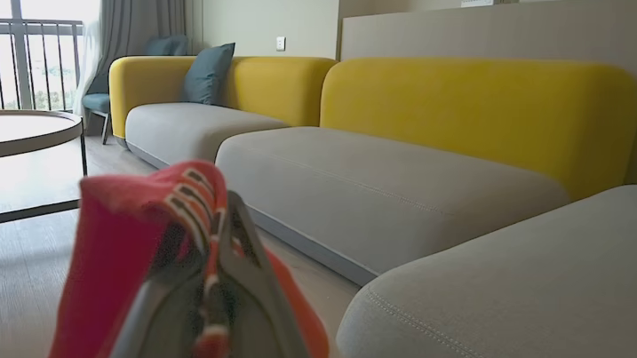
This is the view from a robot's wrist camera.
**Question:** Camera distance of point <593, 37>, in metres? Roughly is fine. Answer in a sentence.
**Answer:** Point <593, 37> lies at roughly 1.52 metres from the camera.

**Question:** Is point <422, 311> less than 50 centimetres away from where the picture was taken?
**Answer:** Nope.

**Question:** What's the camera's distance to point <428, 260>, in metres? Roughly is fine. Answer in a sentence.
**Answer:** Looking through the camera, point <428, 260> is about 0.76 metres away.

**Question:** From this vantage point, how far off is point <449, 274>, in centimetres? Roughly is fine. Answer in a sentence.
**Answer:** The estimated depth of point <449, 274> from the camera is 71 centimetres.

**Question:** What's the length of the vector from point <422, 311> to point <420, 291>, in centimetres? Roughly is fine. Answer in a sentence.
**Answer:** The direct distance between point <422, 311> and point <420, 291> works out to 4 centimetres.

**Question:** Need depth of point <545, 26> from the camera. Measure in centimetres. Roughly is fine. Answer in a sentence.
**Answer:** Looking through the camera, point <545, 26> is about 162 centimetres away.

